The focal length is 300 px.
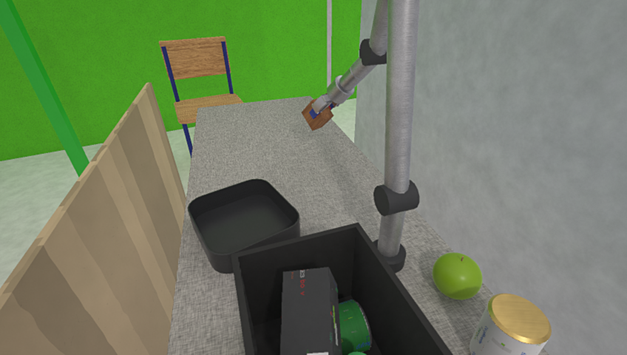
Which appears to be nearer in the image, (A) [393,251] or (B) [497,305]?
(B) [497,305]

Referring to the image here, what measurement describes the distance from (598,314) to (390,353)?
1.781 feet

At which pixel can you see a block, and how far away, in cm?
(319, 119), 85.5 cm

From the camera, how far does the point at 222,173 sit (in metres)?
0.95

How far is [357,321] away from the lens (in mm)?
441

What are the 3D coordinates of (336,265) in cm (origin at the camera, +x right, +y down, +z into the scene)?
(3.9, 14.6, 50.4)

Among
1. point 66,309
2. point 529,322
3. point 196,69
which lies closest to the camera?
point 529,322

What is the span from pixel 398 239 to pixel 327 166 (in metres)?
0.44

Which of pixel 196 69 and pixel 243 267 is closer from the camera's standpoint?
pixel 243 267

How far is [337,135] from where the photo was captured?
1.17 m

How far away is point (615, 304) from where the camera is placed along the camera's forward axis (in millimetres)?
612

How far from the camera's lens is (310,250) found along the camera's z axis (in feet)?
1.53

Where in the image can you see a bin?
[242, 220]

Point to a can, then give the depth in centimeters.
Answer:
[510,328], 39.1 centimeters

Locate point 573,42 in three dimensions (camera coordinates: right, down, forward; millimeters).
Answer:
(524, -272, 608)

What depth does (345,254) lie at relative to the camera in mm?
497

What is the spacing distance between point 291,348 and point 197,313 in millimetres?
269

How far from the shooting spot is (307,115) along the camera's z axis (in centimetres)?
88.5

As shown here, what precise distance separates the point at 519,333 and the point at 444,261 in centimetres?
16.5

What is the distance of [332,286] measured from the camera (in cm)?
40.2
